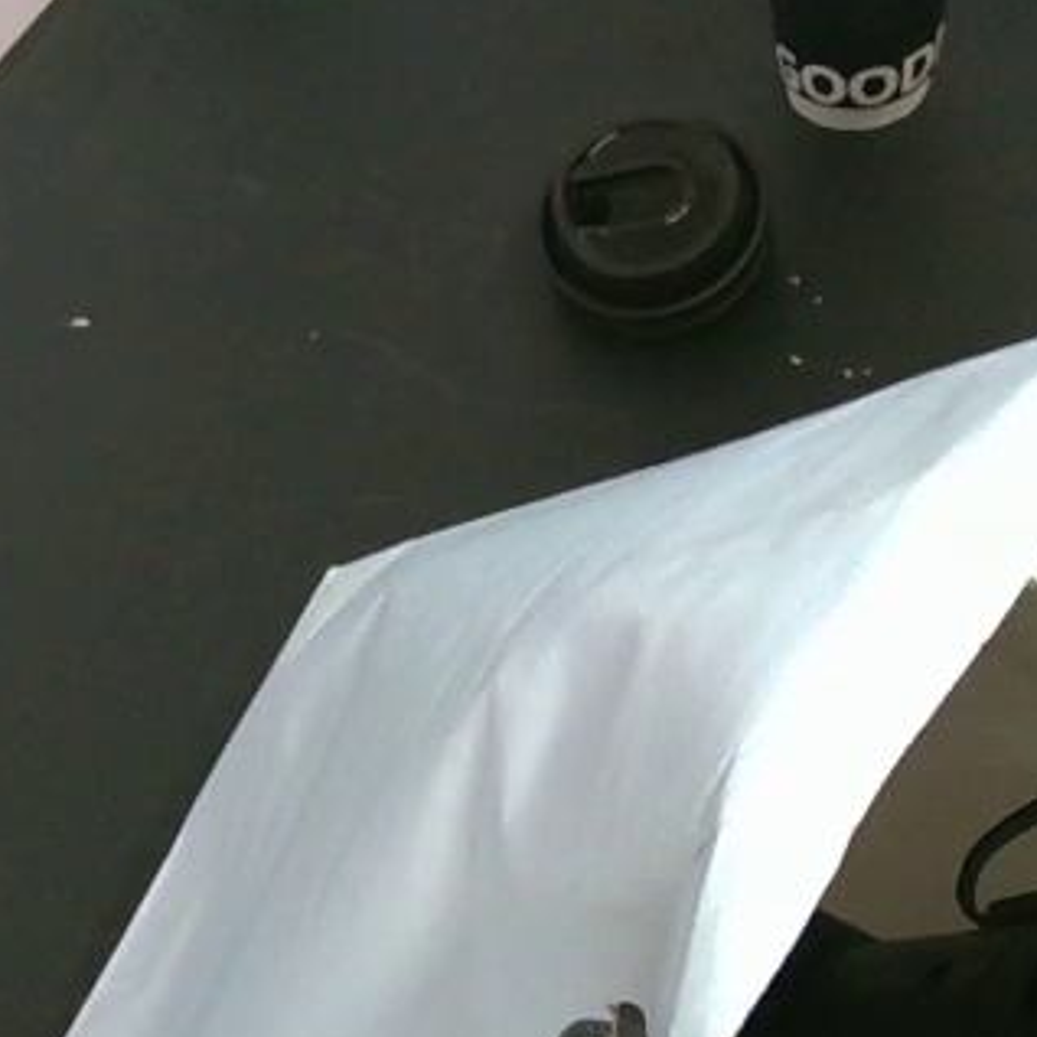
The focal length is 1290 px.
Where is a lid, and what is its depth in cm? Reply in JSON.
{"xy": [657, 223], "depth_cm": 46.7}
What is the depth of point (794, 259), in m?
0.504
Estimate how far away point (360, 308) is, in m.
0.526
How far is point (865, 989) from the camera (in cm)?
18.9
